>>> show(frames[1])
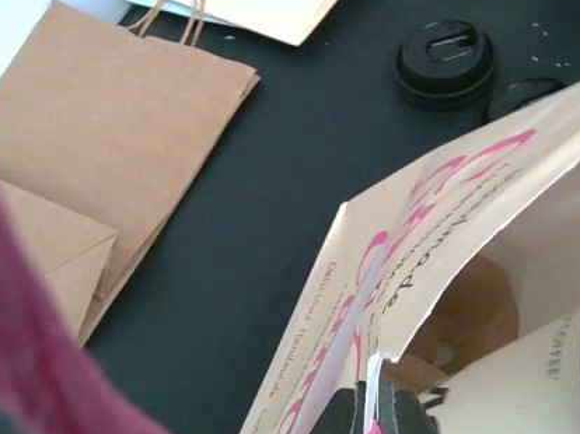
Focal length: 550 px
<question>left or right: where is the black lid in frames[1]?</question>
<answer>right</answer>
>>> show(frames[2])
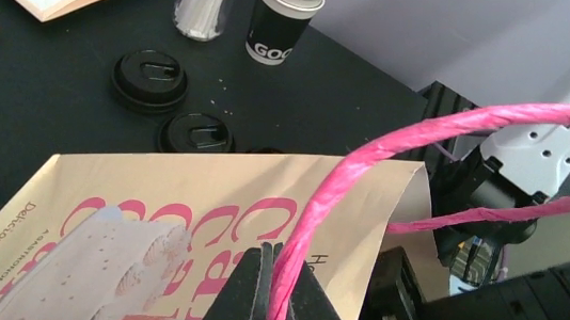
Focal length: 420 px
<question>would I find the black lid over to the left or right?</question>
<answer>left</answer>
